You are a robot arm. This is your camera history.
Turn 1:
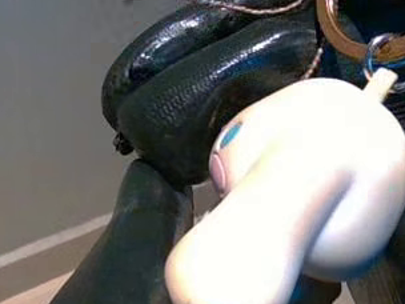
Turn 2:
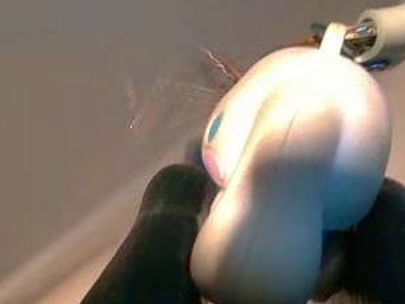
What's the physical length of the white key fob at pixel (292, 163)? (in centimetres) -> 3.8
